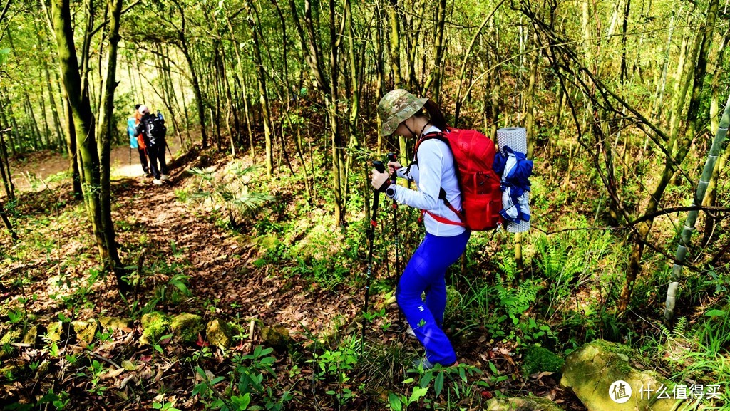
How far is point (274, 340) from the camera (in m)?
3.467
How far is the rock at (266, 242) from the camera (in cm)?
602.0
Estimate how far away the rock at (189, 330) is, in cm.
343.0
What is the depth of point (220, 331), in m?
3.405
